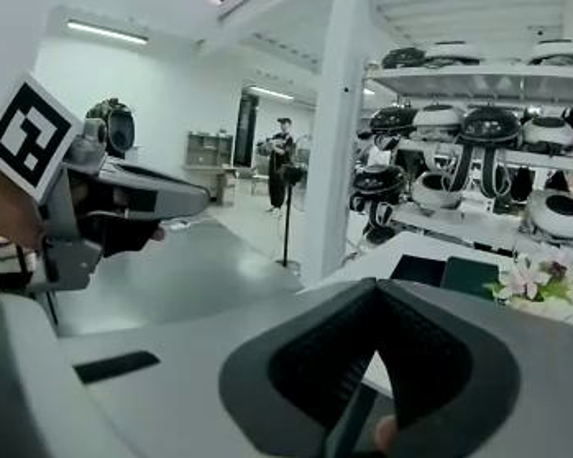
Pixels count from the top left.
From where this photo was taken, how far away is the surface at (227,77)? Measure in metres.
4.5 m.

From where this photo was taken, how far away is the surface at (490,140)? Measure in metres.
0.8 m.

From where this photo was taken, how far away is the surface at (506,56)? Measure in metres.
1.6 m.

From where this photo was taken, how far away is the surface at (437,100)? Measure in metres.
1.5 m.

